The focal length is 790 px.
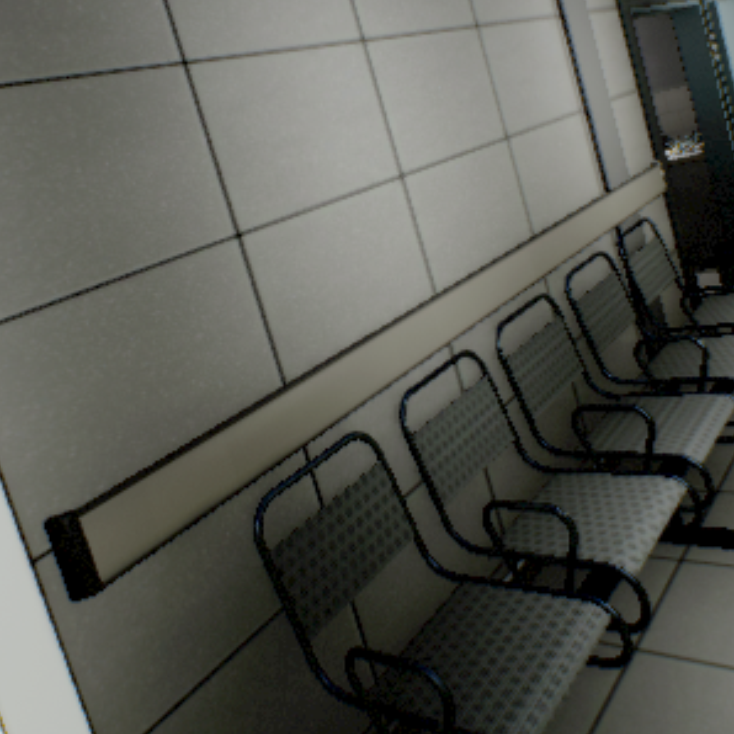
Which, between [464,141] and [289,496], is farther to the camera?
[464,141]

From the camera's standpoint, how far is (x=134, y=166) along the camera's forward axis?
1884 mm

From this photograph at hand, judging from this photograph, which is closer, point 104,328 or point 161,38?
point 104,328

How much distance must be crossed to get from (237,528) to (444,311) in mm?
1095

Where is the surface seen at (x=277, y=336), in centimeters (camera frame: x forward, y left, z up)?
(224, 26, 10)

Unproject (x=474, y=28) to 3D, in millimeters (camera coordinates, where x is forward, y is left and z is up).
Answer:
(3151, -447, 1431)

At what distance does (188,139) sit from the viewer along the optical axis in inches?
79.2

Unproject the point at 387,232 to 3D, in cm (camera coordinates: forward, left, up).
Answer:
(264, -7, 47)

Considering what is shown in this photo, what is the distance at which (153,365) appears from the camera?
1.92 m

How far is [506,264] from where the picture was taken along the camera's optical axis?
3.13m

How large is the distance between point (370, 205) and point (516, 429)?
1145 millimetres

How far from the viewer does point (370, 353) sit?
247cm

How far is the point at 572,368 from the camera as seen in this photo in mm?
3368

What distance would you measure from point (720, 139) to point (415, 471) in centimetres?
454

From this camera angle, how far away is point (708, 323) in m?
3.90

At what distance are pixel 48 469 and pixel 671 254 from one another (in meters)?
3.96

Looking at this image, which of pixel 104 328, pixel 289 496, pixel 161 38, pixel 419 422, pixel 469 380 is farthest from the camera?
pixel 469 380

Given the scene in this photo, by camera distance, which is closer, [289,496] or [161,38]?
[161,38]

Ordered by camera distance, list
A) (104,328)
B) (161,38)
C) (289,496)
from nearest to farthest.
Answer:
(104,328), (161,38), (289,496)

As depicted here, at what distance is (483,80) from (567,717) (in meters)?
2.31

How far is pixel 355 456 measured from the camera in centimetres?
247

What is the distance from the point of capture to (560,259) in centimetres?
348

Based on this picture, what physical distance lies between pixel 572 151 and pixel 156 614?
2.89 metres
